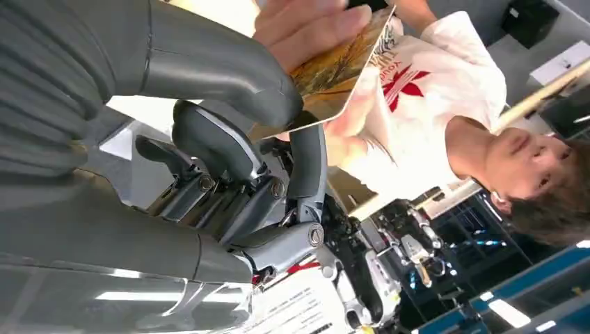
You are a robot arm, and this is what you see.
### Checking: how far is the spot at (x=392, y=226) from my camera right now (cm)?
400.9

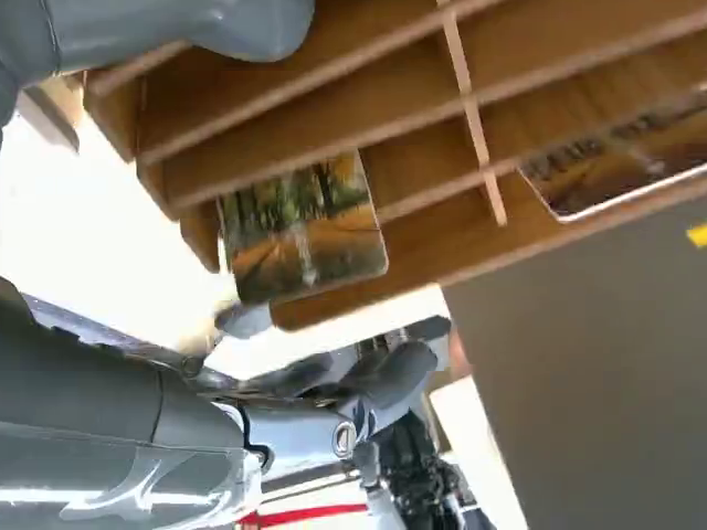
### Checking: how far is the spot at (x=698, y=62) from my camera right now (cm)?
14.9

